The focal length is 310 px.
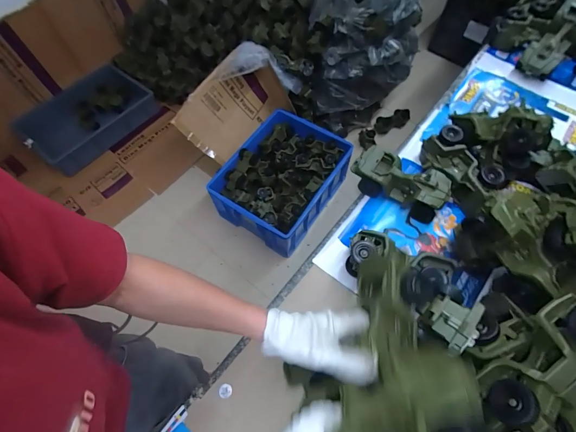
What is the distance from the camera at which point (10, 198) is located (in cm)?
20.6

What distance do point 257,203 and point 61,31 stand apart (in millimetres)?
1310

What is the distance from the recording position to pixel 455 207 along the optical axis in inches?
24.99

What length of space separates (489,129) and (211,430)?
0.729 meters

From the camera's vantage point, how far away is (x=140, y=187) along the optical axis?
5.070 ft

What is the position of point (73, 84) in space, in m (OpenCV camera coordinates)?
(-1.126, -0.691, 1.624)

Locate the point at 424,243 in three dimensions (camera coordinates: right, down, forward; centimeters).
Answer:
(26.5, 5.3, 60.1)

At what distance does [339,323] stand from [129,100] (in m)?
1.728

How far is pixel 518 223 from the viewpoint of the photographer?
1.403 ft

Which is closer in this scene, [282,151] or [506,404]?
[506,404]

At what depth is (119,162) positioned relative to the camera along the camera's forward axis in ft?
5.128

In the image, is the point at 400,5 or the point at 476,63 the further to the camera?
the point at 400,5

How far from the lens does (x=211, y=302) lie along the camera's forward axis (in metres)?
0.393

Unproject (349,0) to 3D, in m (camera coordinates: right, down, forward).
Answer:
(0.238, -0.831, 1.195)

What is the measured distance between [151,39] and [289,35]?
786 millimetres

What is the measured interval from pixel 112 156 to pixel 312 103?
1.032 metres

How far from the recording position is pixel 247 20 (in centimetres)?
146.9

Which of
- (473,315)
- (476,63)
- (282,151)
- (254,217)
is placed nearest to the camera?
(473,315)

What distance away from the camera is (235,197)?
4.019 ft

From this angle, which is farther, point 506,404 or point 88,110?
point 88,110

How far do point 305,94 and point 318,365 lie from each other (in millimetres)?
1272

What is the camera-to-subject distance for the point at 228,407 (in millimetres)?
486

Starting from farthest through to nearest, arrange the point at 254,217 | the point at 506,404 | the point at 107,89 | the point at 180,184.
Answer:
1. the point at 107,89
2. the point at 180,184
3. the point at 254,217
4. the point at 506,404
